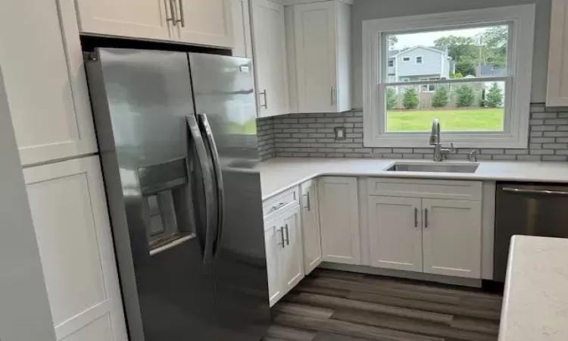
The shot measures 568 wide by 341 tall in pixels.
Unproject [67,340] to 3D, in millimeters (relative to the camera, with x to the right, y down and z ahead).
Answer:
(-833, 653, 1684)

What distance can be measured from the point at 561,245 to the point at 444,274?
182cm

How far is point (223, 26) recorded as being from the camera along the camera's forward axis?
2475mm

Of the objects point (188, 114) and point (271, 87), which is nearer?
point (188, 114)

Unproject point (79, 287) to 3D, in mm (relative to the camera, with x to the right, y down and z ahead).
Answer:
(-800, 459, 1720)

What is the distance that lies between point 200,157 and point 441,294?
2.13 m

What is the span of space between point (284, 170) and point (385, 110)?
1.09 metres

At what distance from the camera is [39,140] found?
5.11 ft

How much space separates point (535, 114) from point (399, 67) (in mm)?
1119

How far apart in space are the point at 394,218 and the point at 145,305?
6.66 ft

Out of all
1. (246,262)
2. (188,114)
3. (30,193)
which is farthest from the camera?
(246,262)

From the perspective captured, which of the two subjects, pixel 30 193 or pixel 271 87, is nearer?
pixel 30 193

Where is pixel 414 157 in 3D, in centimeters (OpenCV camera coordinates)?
(113, -11, 379)

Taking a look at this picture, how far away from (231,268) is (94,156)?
38.4 inches

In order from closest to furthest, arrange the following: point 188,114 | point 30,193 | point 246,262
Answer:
point 30,193 → point 188,114 → point 246,262

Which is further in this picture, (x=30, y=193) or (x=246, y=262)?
(x=246, y=262)

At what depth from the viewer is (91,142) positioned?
1.74 meters

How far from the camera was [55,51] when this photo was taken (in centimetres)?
159

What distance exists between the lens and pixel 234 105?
2.34 metres

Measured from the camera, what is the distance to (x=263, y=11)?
3.32 m

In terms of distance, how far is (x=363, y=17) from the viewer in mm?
3758

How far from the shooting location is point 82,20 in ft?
5.51

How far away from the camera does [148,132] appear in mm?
1845
